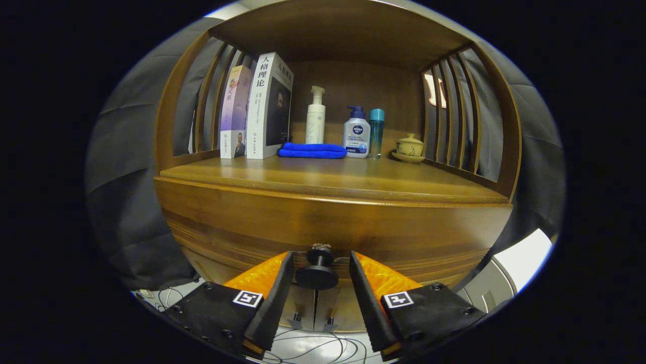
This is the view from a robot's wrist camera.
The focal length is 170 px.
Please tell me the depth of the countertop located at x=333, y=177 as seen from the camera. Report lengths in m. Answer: about 0.174 meters
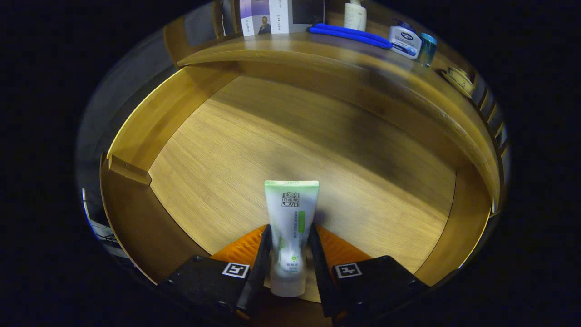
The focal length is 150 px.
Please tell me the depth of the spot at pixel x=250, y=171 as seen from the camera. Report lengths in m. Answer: about 0.160 meters
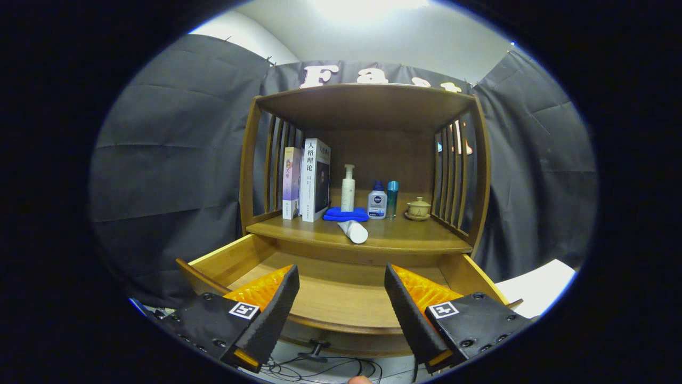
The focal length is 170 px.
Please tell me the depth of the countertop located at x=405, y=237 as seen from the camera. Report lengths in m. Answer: about 0.375 meters
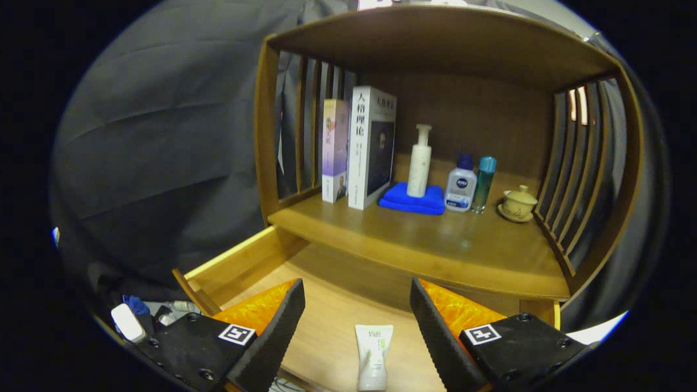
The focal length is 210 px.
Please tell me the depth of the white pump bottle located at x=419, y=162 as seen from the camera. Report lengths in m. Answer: about 0.435 meters
